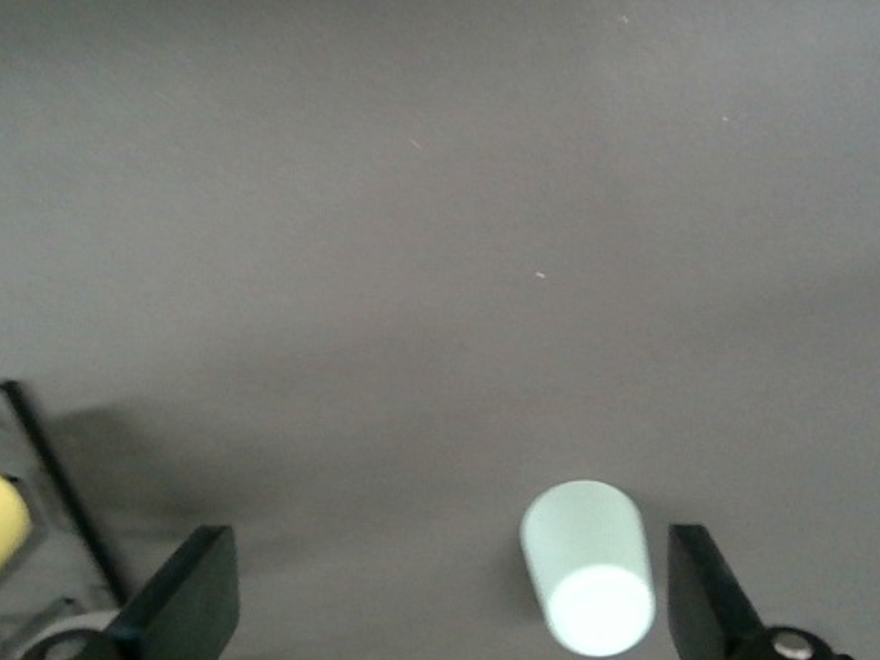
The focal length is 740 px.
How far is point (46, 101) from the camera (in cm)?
40.7
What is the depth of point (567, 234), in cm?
43.4
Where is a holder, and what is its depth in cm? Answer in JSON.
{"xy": [35, 451], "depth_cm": 44.5}
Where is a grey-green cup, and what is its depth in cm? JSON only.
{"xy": [588, 565], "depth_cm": 39.1}
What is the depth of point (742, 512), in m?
0.478
